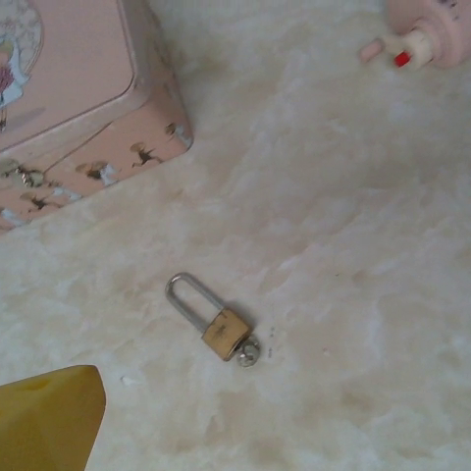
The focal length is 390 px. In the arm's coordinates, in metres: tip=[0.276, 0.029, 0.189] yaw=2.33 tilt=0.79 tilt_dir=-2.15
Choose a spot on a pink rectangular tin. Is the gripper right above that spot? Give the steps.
Pink rectangular tin: pixel (57, 109)
Going straight down, the gripper lands at: (353, 370)
Gap right in the image ≈ -0.189 m
Gap up in the image ≈ 0.176 m
Image right, in the arm's axes = (cos(yaw), sin(yaw)) = (cos(2.33), sin(2.33)) = (-0.688, 0.725)
Image up, in the arm's axes = (-sin(yaw), cos(yaw)) = (-0.725, -0.688)
Move = gap right × image right + gap up × image up = -0.189 × (-0.688, 0.725) + 0.176 × (-0.725, -0.688) = (0.002, -0.258) m
New position = tip + move = (0.276, 0.029) + (0.002, -0.258) = (0.278, -0.229) m
Distance to move = √(0.002² + (-0.258)²) = 0.258 m
Lined up (within 0.02 m)? 0.258 ≥ 0.02, so no
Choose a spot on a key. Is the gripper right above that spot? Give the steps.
Key: pixel (247, 349)
Going straight down, the gripper lands at: (353, 370)
Gap right in the image ≈ -0.074 m
Gap up in the image ≈ 0.015 m
Image right, in the arm's axes = (cos(yaw), sin(yaw)) = (cos(2.33), sin(2.33)) = (-0.688, 0.725)
Image up, in the arm's axes = (-sin(yaw), cos(yaw)) = (-0.725, -0.688)
Move = gap right × image right + gap up × image up = -0.074 × (-0.688, 0.725) + 0.015 × (-0.725, -0.688) = (0.040, -0.064) m
New position = tip + move = (0.276, 0.029) + (0.040, -0.064) = (0.316, -0.035) m
Distance to move = √(0.040² + (-0.064)²) = 0.075 m
Lined up (within 0.02 m)? 0.075 ≥ 0.02, so no
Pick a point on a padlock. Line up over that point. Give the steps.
Padlock: pixel (214, 318)
Going straight down, the gripper lands at: (353, 370)
Gap right in the image ≈ -0.103 m
Gap up in the image ≈ 0.038 m
Image right, in the arm's axes = (cos(yaw), sin(yaw)) = (cos(2.33), sin(2.33)) = (-0.688, 0.725)
Image up, in the arm's axes = (-sin(yaw), cos(yaw)) = (-0.725, -0.688)
Move = gap right × image right + gap up × image up = -0.103 × (-0.688, 0.725) + 0.038 × (-0.725, -0.688) = (0.043, -0.101) m
New position = tip + move = (0.276, 0.029) + (0.043, -0.101) = (0.319, -0.072) m
Distance to move = √(0.043² + (-0.101)²) = 0.110 m
Lined up before moving (within 0.02 m)? 0.110 ≥ 0.02, so no
